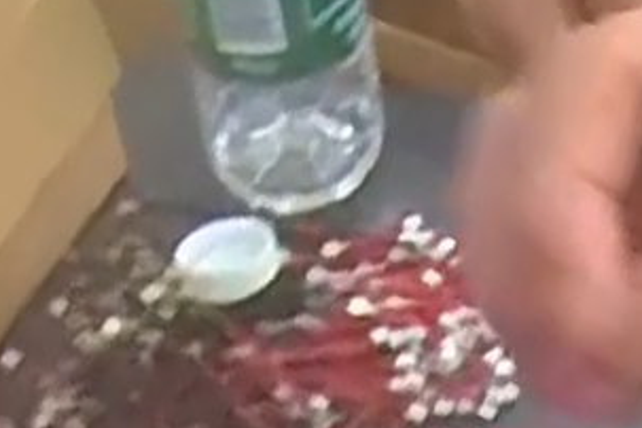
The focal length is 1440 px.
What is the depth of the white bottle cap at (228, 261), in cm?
48.2
